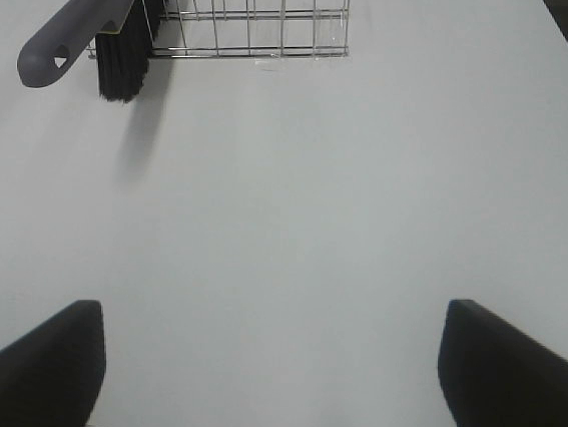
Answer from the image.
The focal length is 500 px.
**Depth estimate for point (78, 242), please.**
Around 0.420 m

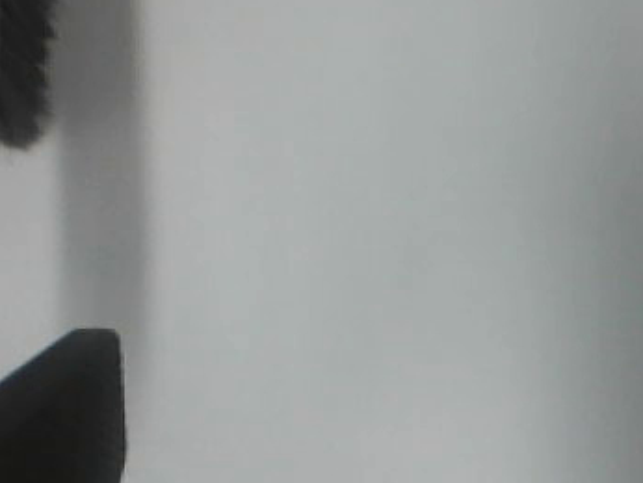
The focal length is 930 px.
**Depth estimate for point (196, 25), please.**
Around 0.375 m

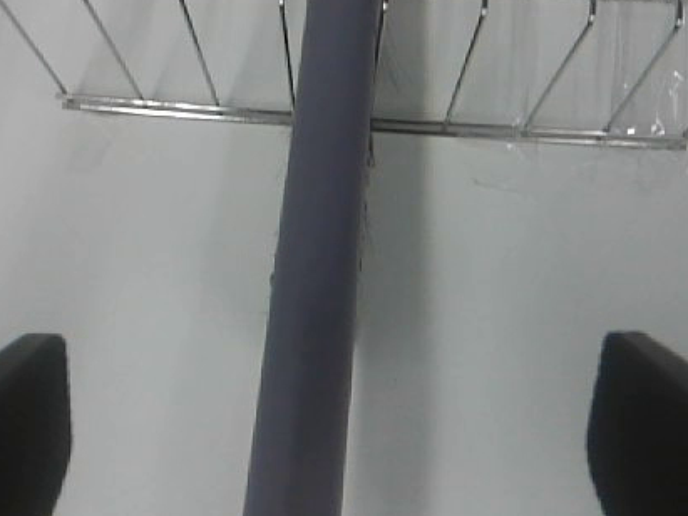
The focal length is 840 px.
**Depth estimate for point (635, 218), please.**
Around 0.394 m

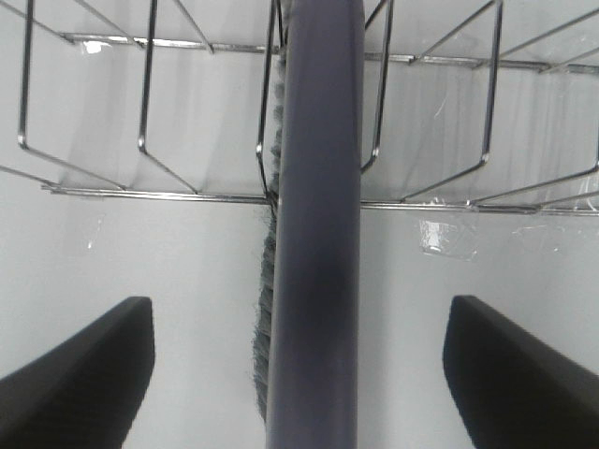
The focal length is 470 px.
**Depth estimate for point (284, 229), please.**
Around 0.154 m

